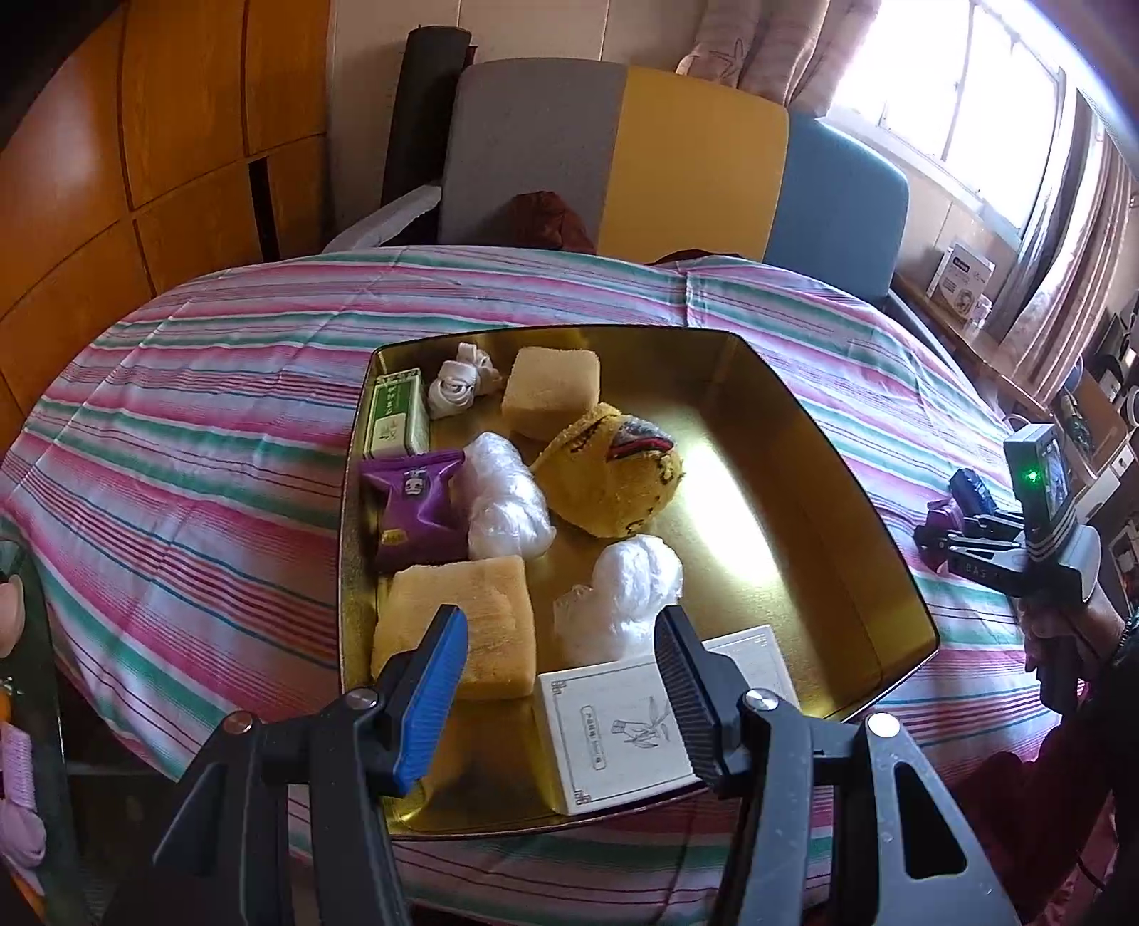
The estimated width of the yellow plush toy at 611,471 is 0.067 m.
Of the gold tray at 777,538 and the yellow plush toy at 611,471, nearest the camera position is the yellow plush toy.
